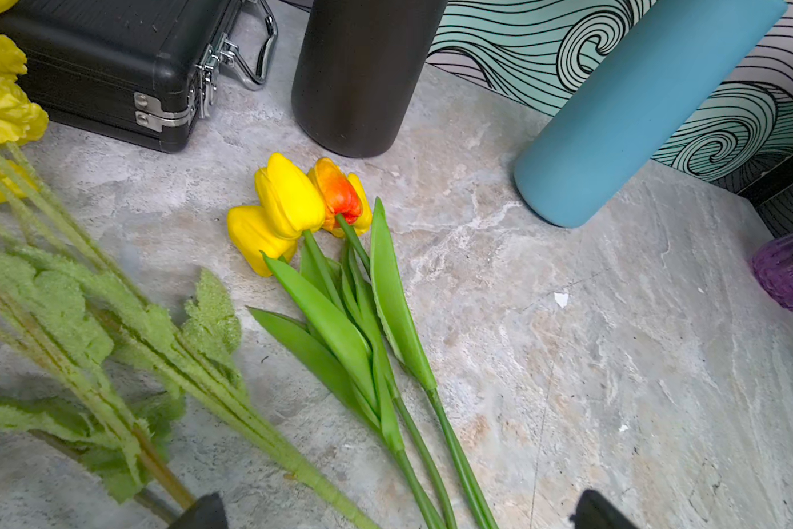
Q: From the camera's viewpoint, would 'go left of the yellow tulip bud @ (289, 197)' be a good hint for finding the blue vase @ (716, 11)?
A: no
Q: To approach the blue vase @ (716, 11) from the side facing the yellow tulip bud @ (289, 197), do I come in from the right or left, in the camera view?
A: left
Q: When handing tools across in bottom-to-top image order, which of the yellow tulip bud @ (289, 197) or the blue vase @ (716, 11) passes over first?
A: the yellow tulip bud
